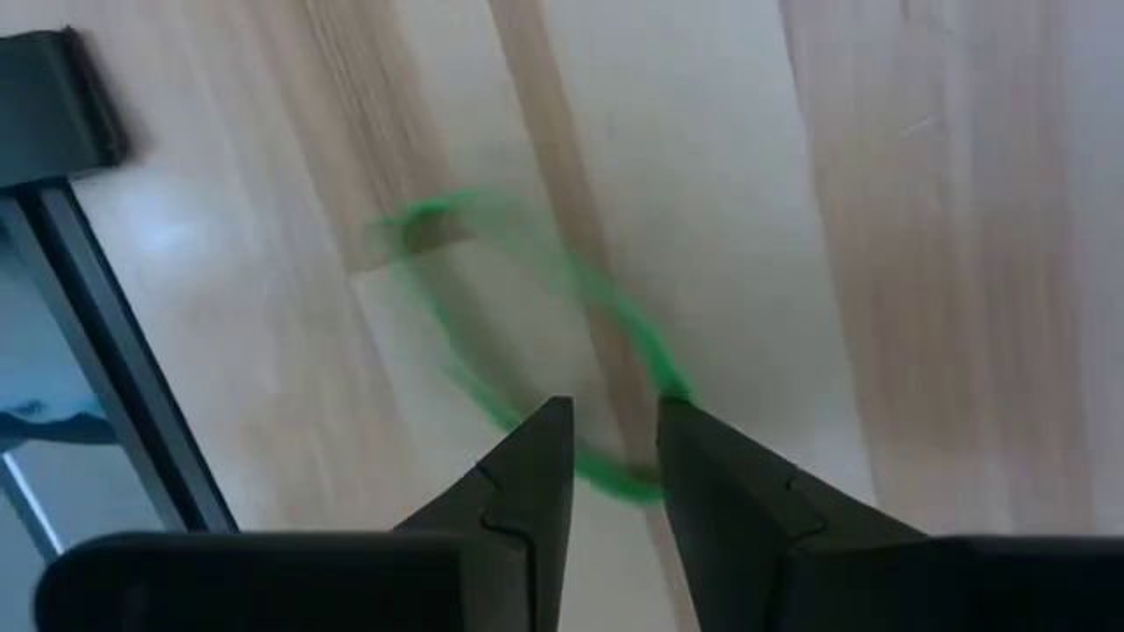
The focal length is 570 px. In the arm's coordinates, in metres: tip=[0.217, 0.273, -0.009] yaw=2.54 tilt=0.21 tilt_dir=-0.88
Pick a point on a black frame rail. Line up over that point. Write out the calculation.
Black frame rail: pixel (106, 334)
Spot straight below the gripper: (623, 406)
Error right in the image ≈ -0.119 m
Error up in the image ≈ 0.008 m
Image right, in the arm's axes = (cos(yaw), sin(yaw)) = (cos(2.54), sin(2.54)) = (-0.824, 0.566)
Image up, in the arm's axes = (-sin(yaw), cos(yaw)) = (-0.566, -0.824)
Move = error right × image right + error up × image up = -0.119 × (-0.824, 0.566) + 0.008 × (-0.566, -0.824) = (0.094, -0.074) m
Target = tip + move = (0.217, 0.273) + (0.094, -0.074) = (0.311, 0.199) m
Distance to move = √(0.094² + (-0.074)²) = 0.120 m
Lined up to begin with (within 0.02 m)? 0.120 ≥ 0.02, so no
